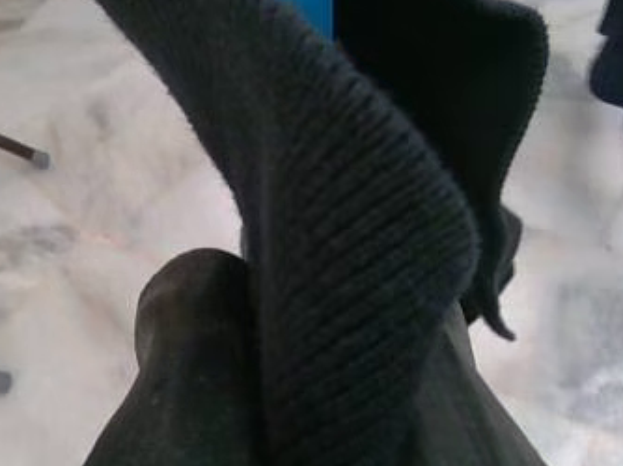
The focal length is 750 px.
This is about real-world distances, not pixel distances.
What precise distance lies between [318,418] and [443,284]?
14 millimetres

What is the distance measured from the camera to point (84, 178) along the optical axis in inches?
43.28

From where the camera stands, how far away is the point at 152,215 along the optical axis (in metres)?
1.04

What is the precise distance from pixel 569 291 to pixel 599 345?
0.08 metres

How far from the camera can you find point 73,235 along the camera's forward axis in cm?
102.9

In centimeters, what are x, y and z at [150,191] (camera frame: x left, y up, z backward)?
(23.4, 5.9, -107.2)

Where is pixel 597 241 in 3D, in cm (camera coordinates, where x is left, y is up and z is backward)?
(-35.4, -1.3, -97.4)

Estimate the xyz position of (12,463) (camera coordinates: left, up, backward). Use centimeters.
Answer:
(34.7, -26.9, -82.9)

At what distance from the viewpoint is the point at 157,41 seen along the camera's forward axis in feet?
0.24

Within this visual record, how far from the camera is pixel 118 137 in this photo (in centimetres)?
115.1

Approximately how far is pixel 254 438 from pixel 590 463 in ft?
2.70

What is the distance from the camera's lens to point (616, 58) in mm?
928

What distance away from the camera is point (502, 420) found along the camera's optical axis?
0.07 m

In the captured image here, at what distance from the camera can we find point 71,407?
0.87 metres

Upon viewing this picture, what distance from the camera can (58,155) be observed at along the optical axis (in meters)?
1.14
